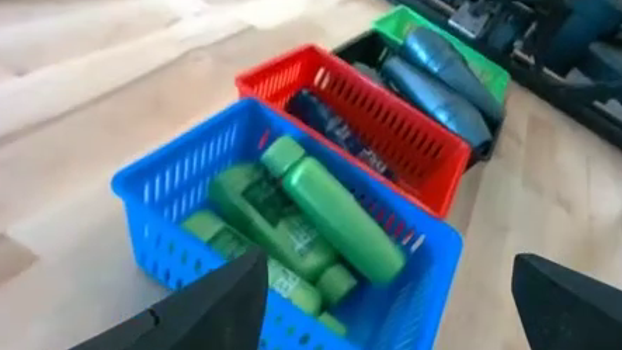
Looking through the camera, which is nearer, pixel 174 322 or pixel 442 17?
pixel 174 322

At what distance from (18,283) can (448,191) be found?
0.306 meters

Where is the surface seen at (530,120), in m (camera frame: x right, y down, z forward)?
(0.413, -0.103, 0.826)

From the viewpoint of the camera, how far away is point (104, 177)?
1.166 ft

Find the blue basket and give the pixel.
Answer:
(277,257)

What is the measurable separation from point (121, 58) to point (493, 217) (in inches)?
17.24

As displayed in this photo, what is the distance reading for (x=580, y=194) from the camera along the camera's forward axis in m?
0.680

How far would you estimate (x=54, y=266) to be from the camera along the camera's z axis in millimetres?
301

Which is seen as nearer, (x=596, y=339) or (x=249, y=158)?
(x=596, y=339)

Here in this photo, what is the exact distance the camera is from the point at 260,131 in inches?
13.85

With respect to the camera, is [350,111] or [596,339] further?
[350,111]

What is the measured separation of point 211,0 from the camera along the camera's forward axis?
63.2cm

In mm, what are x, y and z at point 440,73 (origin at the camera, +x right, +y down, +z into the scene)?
(151, -118, 523)

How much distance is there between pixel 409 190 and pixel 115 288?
0.298m

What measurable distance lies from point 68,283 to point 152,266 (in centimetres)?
5.5

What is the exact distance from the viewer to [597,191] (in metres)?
0.715

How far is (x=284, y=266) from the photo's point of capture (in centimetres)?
30.2

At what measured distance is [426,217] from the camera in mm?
322
